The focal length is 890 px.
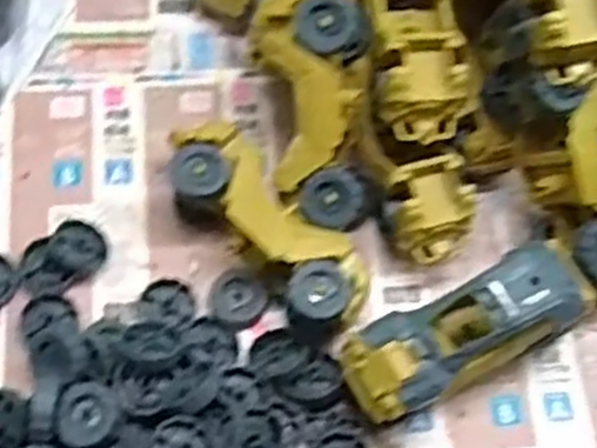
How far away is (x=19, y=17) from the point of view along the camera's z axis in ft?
2.217

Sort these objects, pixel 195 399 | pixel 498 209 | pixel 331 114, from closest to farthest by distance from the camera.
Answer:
pixel 195 399 < pixel 331 114 < pixel 498 209

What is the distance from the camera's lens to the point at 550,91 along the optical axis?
0.548 m

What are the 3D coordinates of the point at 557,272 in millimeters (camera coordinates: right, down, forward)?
(158, 29, 546)

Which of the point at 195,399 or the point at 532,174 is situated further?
the point at 532,174

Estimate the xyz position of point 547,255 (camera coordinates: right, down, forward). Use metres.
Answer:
(0.153, 0.020, 0.552)

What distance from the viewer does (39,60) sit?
2.192 ft

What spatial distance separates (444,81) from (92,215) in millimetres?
258

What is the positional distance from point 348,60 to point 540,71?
0.132m

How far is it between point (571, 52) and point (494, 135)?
8.7cm

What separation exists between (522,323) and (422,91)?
15.6 cm

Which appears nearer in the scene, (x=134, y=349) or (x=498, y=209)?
(x=134, y=349)

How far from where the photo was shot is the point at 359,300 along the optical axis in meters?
0.557

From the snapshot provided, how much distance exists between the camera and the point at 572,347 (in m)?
0.607

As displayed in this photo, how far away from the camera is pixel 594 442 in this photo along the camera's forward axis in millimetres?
585

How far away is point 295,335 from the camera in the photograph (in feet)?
1.895

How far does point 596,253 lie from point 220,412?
10.04 inches

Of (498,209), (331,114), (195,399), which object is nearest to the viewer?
(195,399)

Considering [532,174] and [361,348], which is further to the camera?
[532,174]

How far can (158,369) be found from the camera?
547 millimetres

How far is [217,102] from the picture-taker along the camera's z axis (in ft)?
2.183

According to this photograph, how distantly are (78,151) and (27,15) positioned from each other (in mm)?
122

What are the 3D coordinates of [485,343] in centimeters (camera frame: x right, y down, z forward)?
(11.1, 7.1, 53.0)
